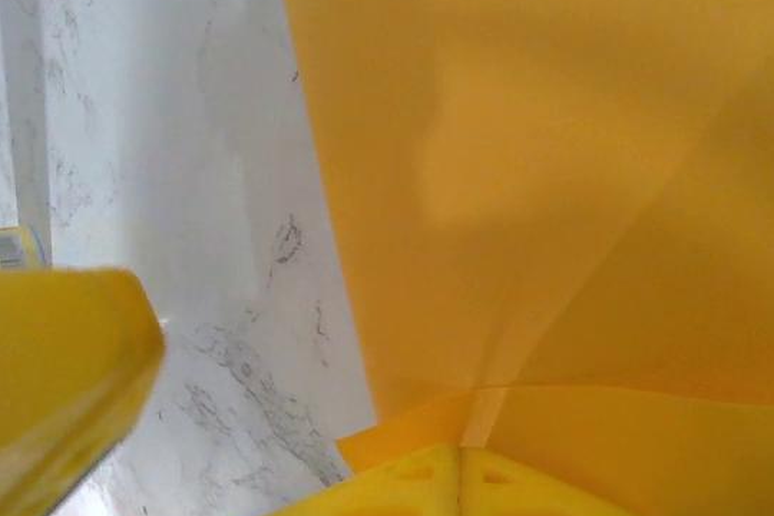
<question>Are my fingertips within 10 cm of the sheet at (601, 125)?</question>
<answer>Yes</answer>
